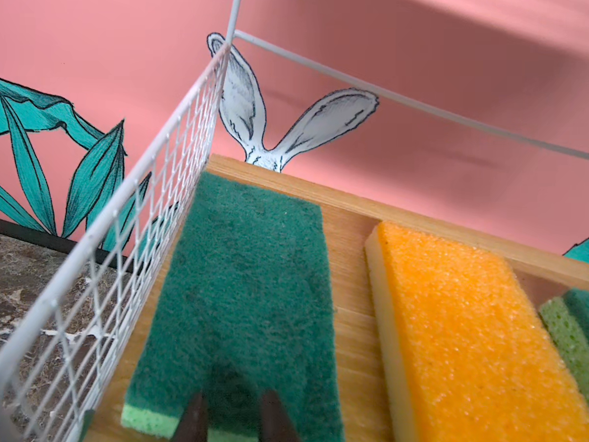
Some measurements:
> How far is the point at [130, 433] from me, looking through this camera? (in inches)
4.0 inches
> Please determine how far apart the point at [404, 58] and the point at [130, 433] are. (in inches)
12.5 inches
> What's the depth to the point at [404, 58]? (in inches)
12.1 inches
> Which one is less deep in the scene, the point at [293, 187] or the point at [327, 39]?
the point at [293, 187]
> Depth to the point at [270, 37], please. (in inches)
11.5 inches
